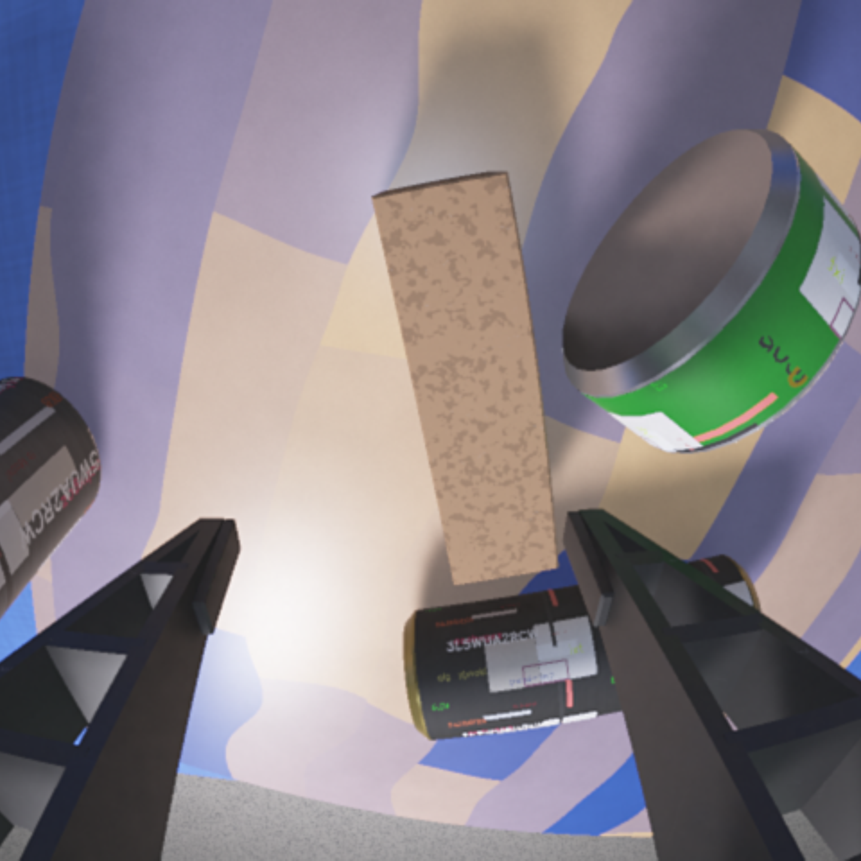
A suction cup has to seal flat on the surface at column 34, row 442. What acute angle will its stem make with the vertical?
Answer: ~90°.
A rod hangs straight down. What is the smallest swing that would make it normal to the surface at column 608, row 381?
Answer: ~67°.
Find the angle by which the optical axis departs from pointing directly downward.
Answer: ~25°.
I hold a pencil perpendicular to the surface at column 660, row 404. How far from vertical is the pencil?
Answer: ~45°.
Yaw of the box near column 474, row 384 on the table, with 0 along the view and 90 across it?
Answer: ~9°.
